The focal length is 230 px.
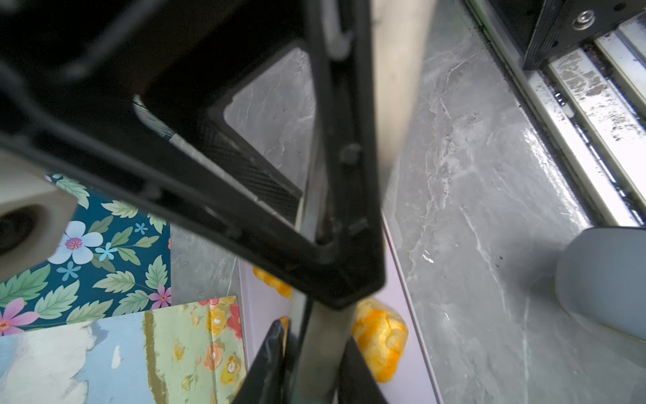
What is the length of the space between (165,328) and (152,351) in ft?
0.09

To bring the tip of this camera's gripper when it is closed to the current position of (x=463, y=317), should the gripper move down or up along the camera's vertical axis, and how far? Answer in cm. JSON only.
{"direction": "down", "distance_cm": 5.3}

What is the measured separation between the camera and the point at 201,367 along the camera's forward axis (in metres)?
0.32

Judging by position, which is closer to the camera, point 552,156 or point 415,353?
point 552,156

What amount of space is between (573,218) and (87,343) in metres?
0.48

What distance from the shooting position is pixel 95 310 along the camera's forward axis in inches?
18.26

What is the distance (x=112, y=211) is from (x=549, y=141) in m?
0.77

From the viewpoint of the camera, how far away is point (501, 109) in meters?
0.23

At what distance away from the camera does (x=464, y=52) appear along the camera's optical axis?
0.25 meters

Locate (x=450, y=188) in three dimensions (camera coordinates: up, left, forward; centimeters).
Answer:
(1.6, -15.1, 24.2)

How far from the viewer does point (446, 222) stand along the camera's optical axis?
0.24 metres

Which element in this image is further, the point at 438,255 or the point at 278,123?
the point at 278,123

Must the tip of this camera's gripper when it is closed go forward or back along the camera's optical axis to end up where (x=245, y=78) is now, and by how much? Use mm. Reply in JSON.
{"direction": "back", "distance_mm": 26}

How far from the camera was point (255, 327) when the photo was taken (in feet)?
1.21

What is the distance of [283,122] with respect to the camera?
0.41 metres

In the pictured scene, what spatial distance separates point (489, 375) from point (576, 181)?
0.17 m

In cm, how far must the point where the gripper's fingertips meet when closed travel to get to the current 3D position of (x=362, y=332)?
16.0

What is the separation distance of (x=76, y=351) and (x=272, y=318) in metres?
0.22

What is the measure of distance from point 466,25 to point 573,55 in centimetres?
10.3

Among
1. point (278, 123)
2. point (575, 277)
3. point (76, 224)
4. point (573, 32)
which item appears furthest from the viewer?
point (76, 224)

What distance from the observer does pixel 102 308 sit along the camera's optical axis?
473 mm

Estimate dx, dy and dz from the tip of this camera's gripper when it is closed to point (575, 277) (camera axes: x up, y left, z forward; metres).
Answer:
(0.009, -0.165, 0.045)

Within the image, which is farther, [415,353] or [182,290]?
[182,290]

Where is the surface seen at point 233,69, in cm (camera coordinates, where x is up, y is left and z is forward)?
(3.7, 2.2, 6.6)

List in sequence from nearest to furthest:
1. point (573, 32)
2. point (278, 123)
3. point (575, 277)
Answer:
point (575, 277)
point (573, 32)
point (278, 123)

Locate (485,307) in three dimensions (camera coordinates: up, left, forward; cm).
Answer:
(-9.0, -16.5, 21.2)

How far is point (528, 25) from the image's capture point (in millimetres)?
217
